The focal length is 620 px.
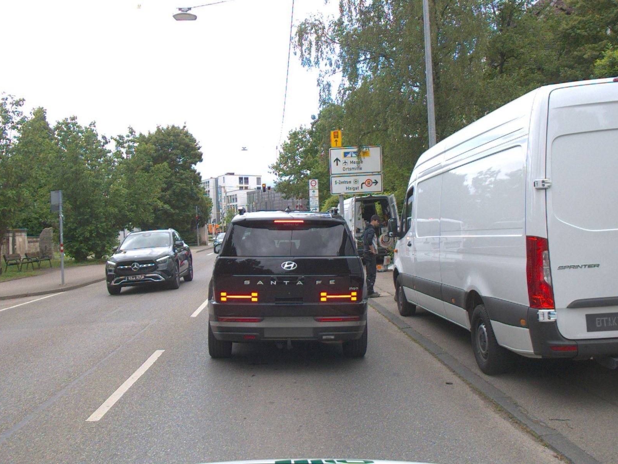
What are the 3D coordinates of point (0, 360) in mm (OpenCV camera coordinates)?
(-3832, 1526, 7668)

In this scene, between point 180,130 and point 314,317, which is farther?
point 180,130

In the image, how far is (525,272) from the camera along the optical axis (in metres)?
5.47

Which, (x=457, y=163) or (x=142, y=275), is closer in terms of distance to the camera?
(x=457, y=163)

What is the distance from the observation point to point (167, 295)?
15.3m

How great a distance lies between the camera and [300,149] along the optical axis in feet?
211

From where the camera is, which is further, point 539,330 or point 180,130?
point 180,130

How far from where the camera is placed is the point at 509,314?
5869 mm

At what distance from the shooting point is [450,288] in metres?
7.79

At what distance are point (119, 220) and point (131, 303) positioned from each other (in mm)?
23511

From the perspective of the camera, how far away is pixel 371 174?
2405cm

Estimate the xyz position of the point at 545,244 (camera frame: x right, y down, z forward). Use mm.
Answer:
(1943, 100, 5187)

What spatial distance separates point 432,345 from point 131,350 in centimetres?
386

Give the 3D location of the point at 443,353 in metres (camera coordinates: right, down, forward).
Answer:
(1.63, 1.41, 7.62)

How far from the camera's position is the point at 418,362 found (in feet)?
23.8

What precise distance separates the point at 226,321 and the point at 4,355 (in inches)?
136

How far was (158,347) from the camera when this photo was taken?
801 centimetres

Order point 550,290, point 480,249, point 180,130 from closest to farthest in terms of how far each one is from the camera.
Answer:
point 550,290
point 480,249
point 180,130

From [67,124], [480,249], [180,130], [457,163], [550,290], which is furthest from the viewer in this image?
[180,130]

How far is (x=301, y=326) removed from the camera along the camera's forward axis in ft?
22.1

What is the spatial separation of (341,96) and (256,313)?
20.9 m

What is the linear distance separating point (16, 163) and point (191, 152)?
38256 millimetres

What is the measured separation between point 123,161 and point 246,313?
31.1 metres
